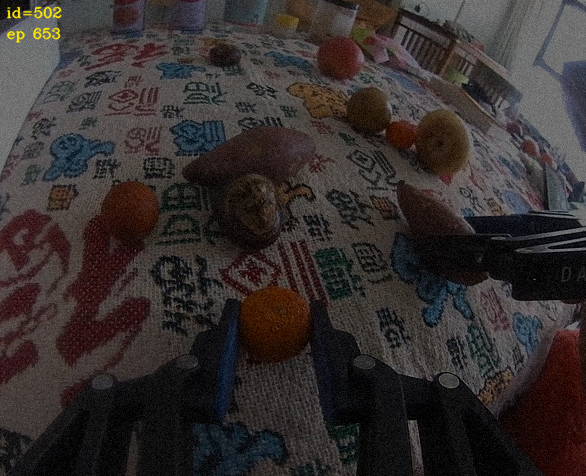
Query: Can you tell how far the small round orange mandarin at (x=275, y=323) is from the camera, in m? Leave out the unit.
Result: 0.105
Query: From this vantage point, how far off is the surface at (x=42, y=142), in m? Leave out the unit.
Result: 0.155
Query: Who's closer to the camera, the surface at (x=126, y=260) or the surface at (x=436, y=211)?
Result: surface at (x=126, y=260)
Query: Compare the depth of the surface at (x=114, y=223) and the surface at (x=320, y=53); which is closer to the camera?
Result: surface at (x=114, y=223)
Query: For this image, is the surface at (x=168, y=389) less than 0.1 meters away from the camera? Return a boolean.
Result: true
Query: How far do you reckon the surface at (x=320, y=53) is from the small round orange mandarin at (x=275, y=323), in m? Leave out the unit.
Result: 0.376
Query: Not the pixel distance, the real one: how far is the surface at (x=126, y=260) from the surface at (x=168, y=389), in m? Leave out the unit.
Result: 0.090
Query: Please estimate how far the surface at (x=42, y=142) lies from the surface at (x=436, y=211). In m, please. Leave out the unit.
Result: 0.308
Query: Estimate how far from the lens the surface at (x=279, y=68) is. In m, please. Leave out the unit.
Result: 0.332
